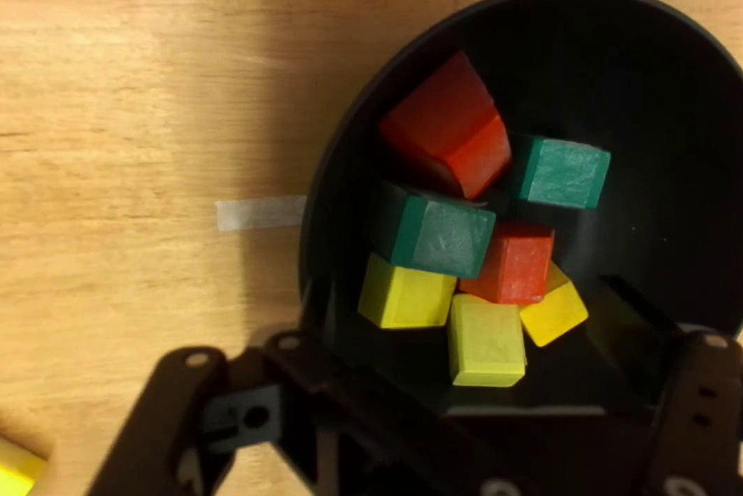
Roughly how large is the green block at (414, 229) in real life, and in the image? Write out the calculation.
Real span ≈ 4.5 cm
Opposite edges: (371, 219), (487, 246)
Apparent span = √((487 − 371)² + (246 − 219)²) = 119 px
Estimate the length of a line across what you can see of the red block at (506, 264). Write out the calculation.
Real span ≈ 3.3 cm
Opposite edges: (500, 303), (513, 223)
Apparent span = √((513 − 500)² + (303 − 223)²) = 81 px
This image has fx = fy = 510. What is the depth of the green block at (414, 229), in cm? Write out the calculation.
Distance from the camera = focal length × real span / apparent span = 510 × 4.5 / 119 = 19.3 cm
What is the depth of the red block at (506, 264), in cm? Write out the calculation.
Distance from the camera = focal length × real span / apparent span = 510 × 3.3 / 81 = 20.8 cm
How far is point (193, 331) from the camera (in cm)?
22.9
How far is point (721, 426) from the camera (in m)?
0.084
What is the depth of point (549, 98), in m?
0.213
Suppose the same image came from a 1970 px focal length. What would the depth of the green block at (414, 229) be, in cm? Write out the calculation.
Distance from the camera = focal length × real span / apparent span = 1970 × 4.5 / 119 = 74.5 cm
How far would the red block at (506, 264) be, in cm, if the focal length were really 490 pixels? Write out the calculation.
Distance from the camera = focal length × real span / apparent span = 490 × 3.3 / 81 = 20.0 cm
